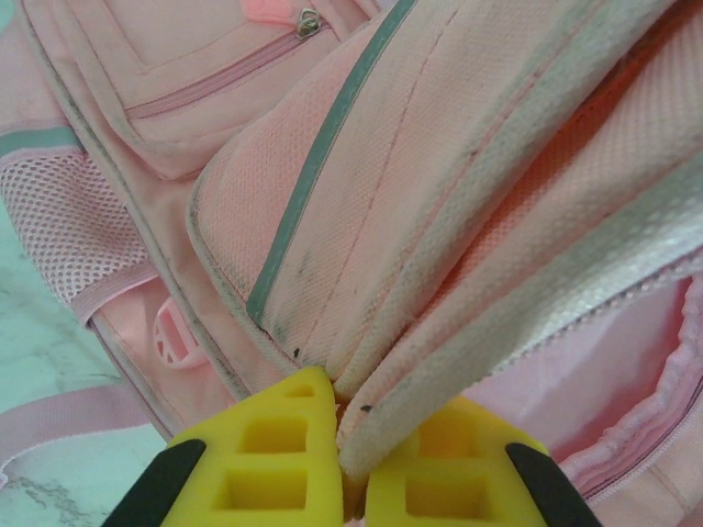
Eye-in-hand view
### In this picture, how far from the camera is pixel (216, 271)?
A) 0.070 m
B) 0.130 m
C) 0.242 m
B)

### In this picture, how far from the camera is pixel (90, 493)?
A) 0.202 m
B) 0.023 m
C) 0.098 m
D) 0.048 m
A)

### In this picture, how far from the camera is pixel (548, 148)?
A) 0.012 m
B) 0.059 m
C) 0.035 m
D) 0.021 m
B)

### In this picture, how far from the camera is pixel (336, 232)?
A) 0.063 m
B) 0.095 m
B)

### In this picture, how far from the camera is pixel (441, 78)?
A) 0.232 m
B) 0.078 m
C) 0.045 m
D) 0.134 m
B)

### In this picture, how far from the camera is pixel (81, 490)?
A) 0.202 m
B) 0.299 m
A)

